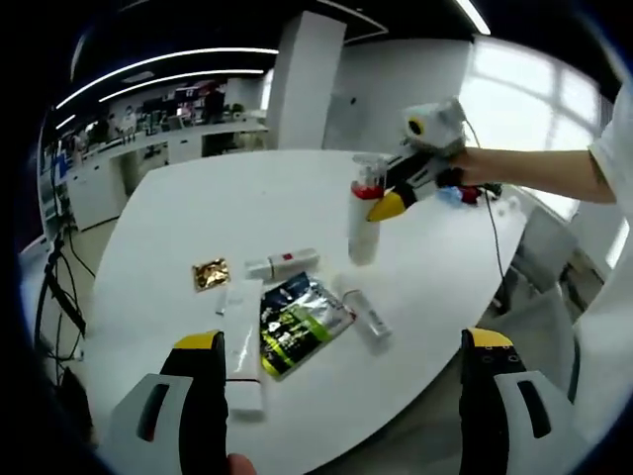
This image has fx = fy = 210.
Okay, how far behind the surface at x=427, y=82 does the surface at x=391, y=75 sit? 0.30 meters
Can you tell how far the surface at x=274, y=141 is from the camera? 2.51 meters
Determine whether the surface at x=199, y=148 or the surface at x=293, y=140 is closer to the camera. the surface at x=199, y=148
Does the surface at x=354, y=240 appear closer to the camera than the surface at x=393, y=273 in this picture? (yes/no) yes
